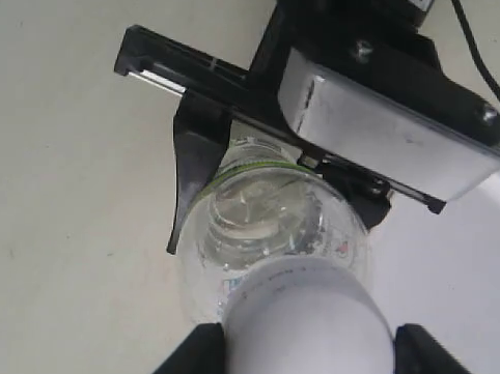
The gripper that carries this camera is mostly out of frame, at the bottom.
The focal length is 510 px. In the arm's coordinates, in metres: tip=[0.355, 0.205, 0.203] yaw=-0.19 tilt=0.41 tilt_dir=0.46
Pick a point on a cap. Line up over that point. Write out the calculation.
Cap: pixel (306, 370)
Where the gripper would land: (187, 234)
Error right in the image ≈ -0.010 m (as if seen from straight overhead; perspective puts the point's pixel right of the landing spot)
Error up in the image ≈ 0.007 m (as if seen from straight overhead; perspective puts the point's pixel below the landing spot)
Image right, in the arm's axes = (cos(yaw), sin(yaw)) = (cos(-0.19), sin(-0.19)) = (0.982, -0.189)
Image up, in the arm's axes = (-sin(yaw), cos(yaw)) = (0.189, 0.982)
Move = error right * image right + error up * image up = -0.010 * (0.982, -0.189) + 0.007 * (0.189, 0.982) = (-0.008, 0.009) m
New position = tip + move = (0.355, 0.205) + (-0.008, 0.009) = (0.347, 0.214) m
Length of the move = sqrt((-0.008)^2 + 0.009^2) = 0.012 m
Lined up before moving (within 0.02 m)? 0.012 < 0.02, so yes
